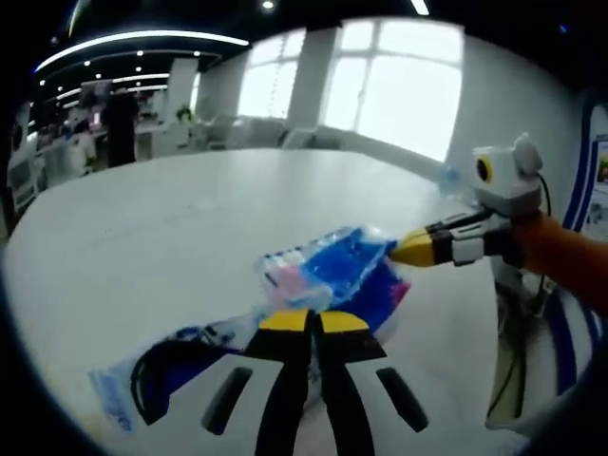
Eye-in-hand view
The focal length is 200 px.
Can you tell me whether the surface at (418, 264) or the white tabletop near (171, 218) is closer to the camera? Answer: surface at (418, 264)
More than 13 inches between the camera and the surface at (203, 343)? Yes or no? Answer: No.
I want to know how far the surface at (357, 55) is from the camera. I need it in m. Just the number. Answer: 1.904
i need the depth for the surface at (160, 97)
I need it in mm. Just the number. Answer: 3402
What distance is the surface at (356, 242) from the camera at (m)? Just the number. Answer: 0.198
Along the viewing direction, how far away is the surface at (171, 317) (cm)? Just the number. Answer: 16.1
